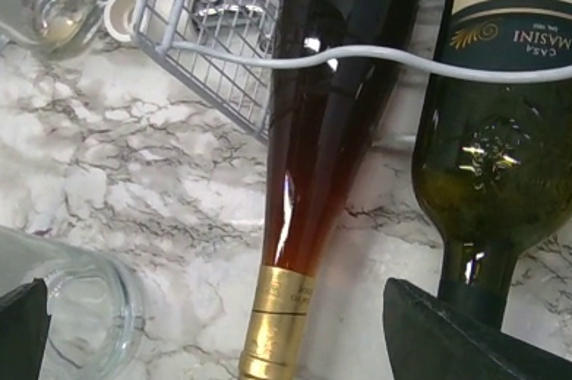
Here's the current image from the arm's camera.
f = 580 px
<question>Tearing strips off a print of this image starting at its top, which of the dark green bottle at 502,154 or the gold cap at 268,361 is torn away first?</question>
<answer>The dark green bottle.</answer>
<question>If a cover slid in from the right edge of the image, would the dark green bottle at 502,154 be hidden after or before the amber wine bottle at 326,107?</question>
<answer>Before.</answer>
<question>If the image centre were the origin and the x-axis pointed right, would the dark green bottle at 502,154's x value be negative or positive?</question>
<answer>Positive.</answer>
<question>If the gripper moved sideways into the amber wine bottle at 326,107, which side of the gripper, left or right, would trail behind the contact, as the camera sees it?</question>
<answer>Left.</answer>
